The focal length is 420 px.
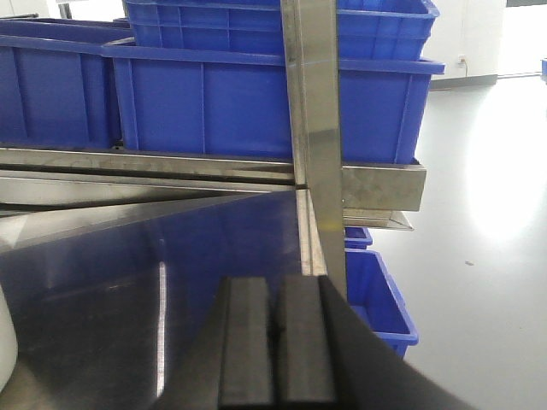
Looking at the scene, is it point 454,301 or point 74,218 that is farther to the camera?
point 454,301

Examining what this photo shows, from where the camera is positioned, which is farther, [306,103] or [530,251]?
[530,251]

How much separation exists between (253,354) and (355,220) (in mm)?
601

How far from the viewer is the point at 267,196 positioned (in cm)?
53.5

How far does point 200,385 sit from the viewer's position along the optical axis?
0.075 meters

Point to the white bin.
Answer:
(5, 342)

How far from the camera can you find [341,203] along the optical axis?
0.563 metres

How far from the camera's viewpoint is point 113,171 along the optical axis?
0.595 metres

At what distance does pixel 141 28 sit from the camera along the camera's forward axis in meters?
0.573

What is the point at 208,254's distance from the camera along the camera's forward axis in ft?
1.380

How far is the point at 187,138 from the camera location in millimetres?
620

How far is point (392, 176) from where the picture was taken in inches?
23.31

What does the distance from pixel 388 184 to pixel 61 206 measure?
458mm

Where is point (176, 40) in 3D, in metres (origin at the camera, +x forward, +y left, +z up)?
(0.569, 0.129, 0.202)

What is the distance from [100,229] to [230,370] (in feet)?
1.553

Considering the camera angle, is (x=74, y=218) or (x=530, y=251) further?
(x=530, y=251)

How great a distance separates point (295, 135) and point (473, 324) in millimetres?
996

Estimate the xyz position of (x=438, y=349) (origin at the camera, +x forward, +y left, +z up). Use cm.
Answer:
(115.3, -45.0, -43.1)
